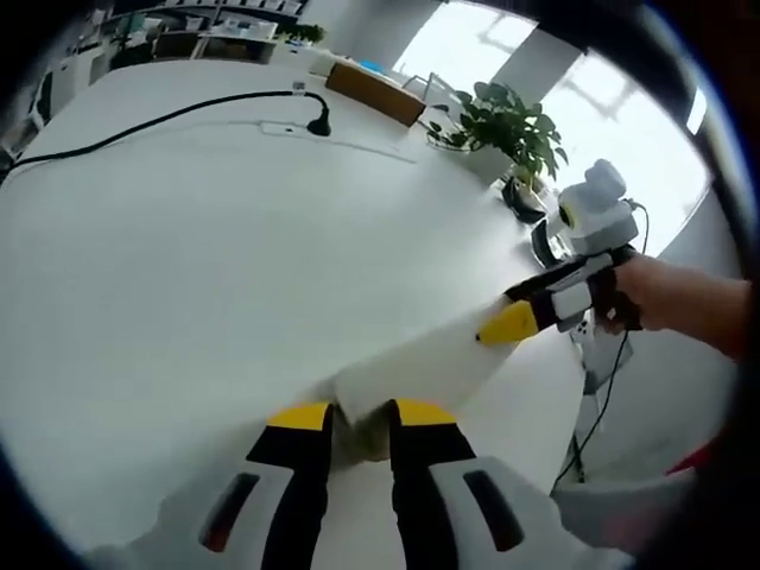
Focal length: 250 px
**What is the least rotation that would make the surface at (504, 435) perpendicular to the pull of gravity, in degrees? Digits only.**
0

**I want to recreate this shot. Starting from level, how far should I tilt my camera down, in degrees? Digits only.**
43

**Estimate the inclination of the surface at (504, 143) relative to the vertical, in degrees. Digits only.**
10

